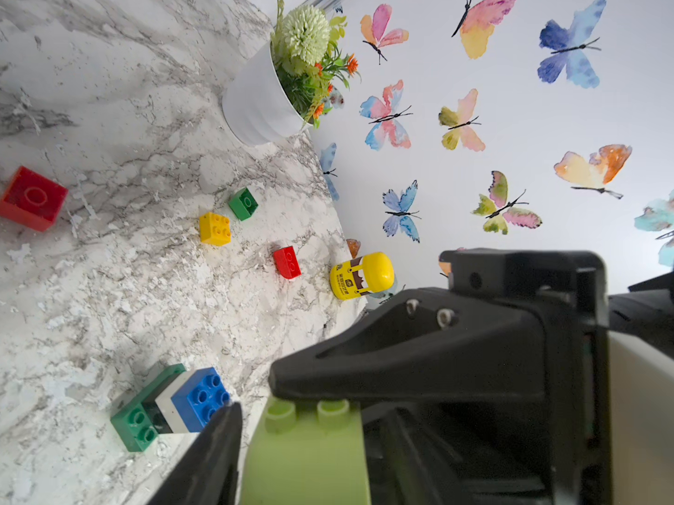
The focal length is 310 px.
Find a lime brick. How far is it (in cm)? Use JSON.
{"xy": [308, 459], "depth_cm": 7.3}
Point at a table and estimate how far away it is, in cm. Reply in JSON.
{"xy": [5, 344], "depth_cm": 20.8}
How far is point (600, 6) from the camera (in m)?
0.560
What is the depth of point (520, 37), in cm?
61.4
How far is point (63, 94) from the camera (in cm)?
28.5
